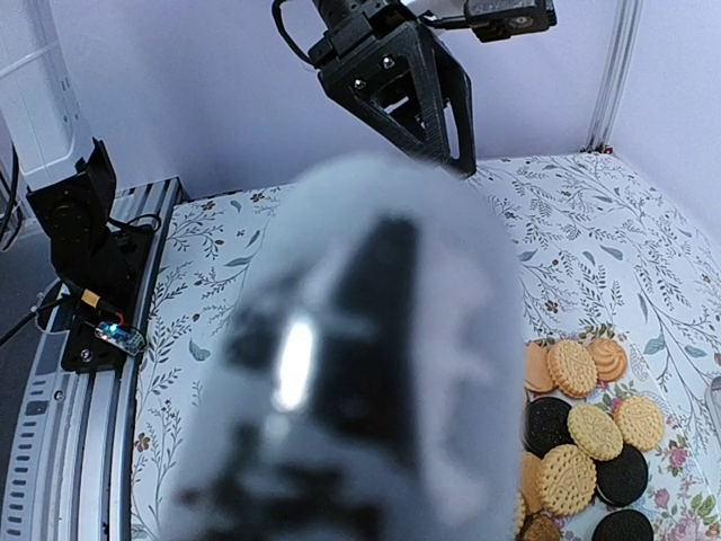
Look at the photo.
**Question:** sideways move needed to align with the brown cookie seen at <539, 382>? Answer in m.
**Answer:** It comes to 0.127 m to the right.

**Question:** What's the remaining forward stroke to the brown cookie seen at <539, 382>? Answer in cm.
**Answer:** Roughly 12.7 cm ahead of the tips.

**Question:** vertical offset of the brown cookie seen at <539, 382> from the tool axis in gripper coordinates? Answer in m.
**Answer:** It's 0.093 m down in the gripper's frame.

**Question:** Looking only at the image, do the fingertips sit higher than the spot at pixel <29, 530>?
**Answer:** Yes.

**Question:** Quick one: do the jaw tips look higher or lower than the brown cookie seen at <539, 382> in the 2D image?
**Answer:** The jaw tips are lower in the 2D image.

